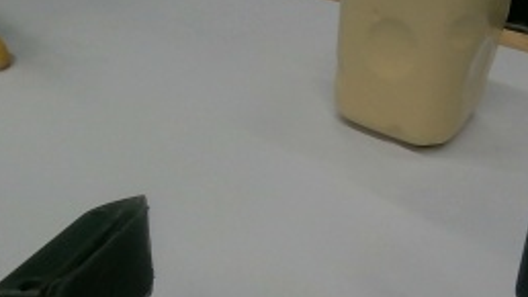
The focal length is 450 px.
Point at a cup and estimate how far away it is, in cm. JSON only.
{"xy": [420, 41], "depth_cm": 23.8}
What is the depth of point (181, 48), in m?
0.40
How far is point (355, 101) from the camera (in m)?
0.28
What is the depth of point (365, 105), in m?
0.28
